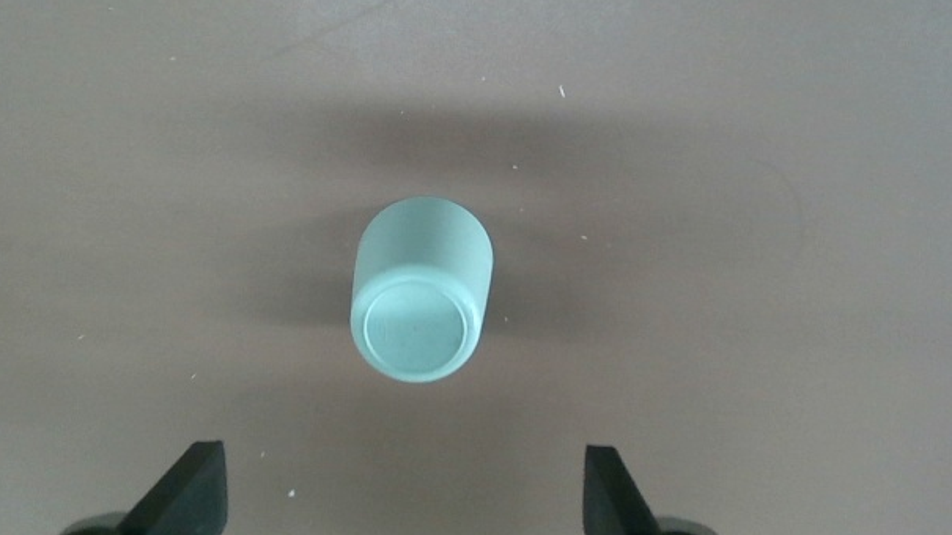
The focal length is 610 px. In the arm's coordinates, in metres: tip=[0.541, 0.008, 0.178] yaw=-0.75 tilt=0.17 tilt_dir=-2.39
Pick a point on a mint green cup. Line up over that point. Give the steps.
Mint green cup: pixel (425, 252)
Where the gripper would land: (426, 319)
Error right in the image ≈ -0.001 m
Error up in the image ≈ 0.024 m
Image right, in the arm's axes = (cos(yaw), sin(yaw)) = (cos(-0.75), sin(-0.75)) = (0.732, -0.682)
Image up, in the arm's axes = (-sin(yaw), cos(yaw)) = (0.682, 0.732)
Move = error right × image right + error up × image up = -0.001 × (0.732, -0.682) + 0.024 × (0.682, 0.732) = (0.016, 0.018) m
Goal = tip + move = (0.541, 0.008) + (0.016, 0.018) = (0.557, 0.026) m
Length of the move = √(0.016² + 0.018²) = 0.024 m
Already lined up (within 0.02 m)? 0.024 ≥ 0.02, so no
